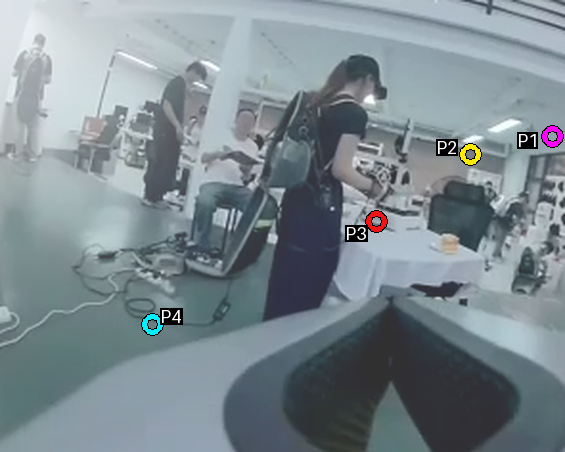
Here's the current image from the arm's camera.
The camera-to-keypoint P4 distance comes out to 1.62 m.
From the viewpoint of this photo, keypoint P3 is 1.56 m away.
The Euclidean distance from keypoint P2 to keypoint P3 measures 4.61 m.
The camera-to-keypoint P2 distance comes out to 4.71 m.
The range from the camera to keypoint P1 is 3.52 m.
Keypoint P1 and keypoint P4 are 6.16 m apart.
